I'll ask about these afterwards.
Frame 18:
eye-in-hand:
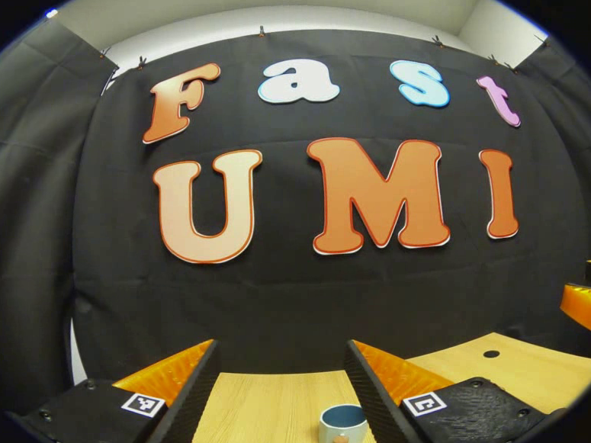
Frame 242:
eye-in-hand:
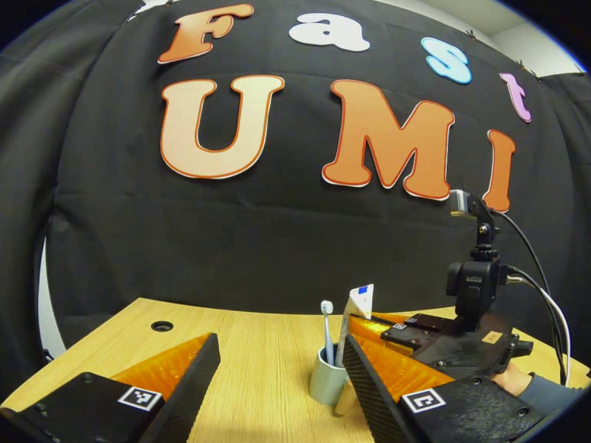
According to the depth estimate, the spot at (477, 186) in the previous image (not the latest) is 62 centimeters from the camera.
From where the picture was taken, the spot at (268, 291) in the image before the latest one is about 62 centimeters away.
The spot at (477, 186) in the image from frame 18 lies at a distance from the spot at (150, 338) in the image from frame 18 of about 122 centimeters.
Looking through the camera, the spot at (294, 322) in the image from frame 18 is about 62 centimeters away.
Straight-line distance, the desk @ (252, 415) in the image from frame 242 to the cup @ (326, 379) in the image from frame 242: 13 centimeters.
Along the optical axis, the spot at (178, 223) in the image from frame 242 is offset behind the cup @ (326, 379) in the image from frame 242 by 31 centimeters.
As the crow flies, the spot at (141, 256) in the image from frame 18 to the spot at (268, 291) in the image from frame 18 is 42 centimeters.
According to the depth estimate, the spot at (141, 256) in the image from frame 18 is 64 centimeters from the camera.
